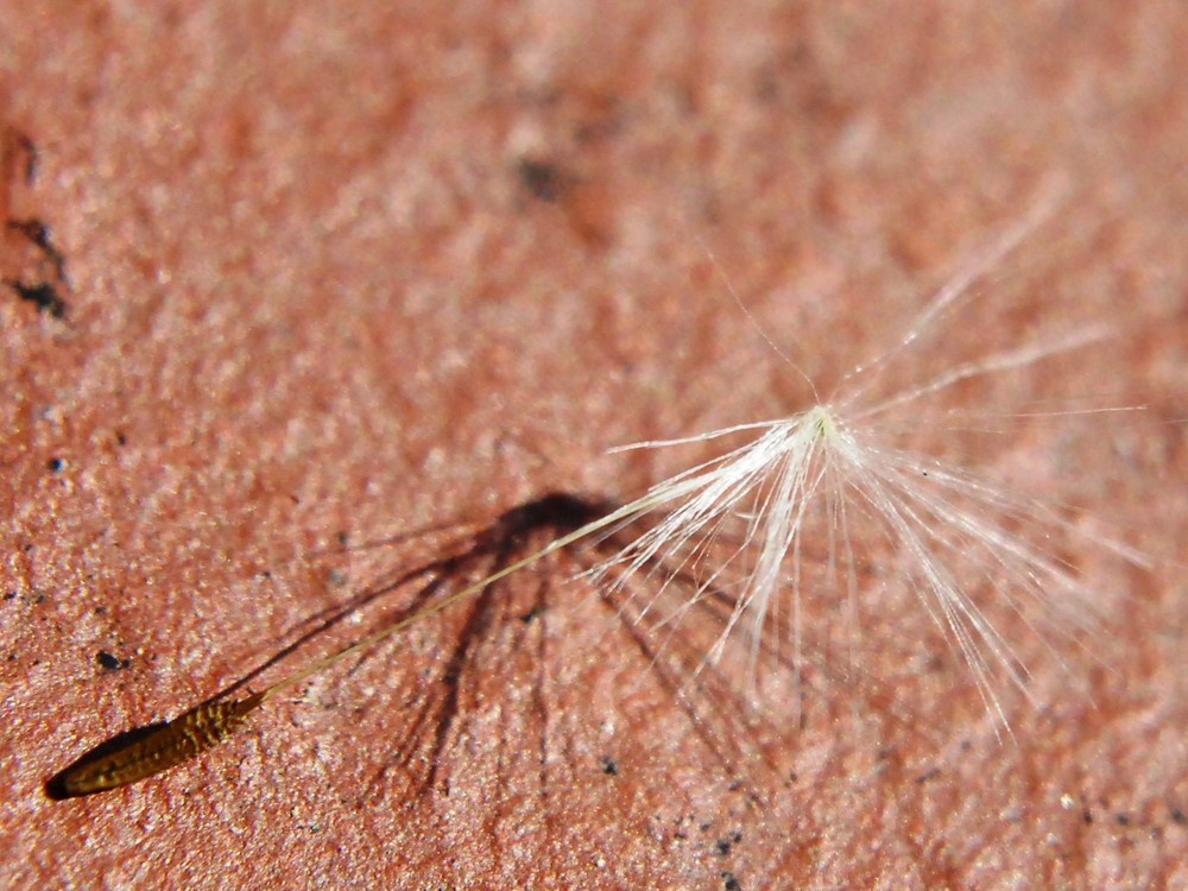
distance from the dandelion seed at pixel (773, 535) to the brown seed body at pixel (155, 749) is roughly 10 millimeters
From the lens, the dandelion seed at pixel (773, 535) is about 29 millimeters away.
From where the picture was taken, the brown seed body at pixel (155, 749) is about 27 millimeters away.
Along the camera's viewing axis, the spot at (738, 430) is 30 millimeters out.
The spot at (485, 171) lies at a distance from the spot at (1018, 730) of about 13 millimeters.
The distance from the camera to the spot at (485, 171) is 31 millimeters.
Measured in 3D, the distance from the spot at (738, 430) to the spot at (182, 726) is 10 millimeters.
